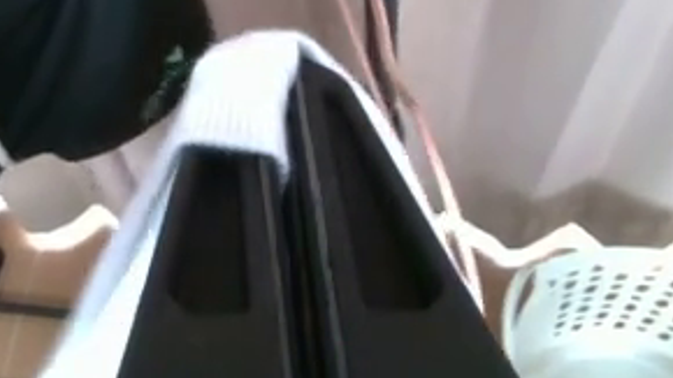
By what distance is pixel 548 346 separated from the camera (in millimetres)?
1296

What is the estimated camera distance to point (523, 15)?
3.009ft

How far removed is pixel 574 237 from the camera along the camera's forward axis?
145.9 cm

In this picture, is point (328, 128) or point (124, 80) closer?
point (328, 128)

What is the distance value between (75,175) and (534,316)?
798 millimetres

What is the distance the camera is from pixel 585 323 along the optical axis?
4.193 ft

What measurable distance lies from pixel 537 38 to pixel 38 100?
0.590 m

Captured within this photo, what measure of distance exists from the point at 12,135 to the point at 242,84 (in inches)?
23.59

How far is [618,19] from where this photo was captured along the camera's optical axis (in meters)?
0.850

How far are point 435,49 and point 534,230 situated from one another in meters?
0.531

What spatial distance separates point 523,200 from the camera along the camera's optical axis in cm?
126.5

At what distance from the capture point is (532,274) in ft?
3.491

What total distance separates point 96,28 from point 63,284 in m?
0.903

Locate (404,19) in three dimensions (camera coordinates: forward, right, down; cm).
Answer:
(85.4, 7.4, -18.9)

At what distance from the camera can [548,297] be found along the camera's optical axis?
1154 millimetres

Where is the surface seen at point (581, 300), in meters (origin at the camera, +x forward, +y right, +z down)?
(1.213, 0.354, 0.162)

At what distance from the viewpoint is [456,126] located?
118.2 centimetres

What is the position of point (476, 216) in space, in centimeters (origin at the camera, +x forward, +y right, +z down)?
(139.6, 23.8, 4.7)

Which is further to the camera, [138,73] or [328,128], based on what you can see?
[138,73]

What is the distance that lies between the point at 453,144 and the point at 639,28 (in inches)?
15.22
